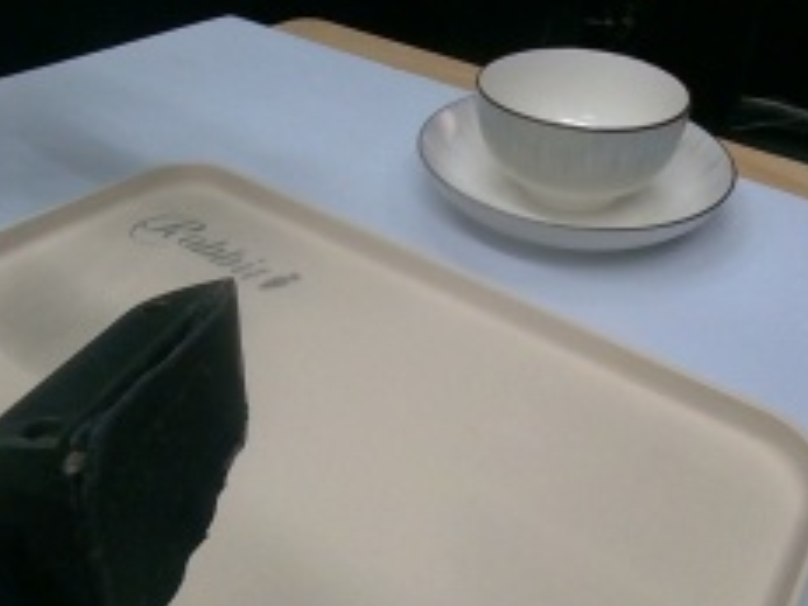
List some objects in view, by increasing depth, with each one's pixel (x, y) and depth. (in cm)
white bowl: [578, 131], 36.3 cm
white saucer: [701, 176], 43.3 cm

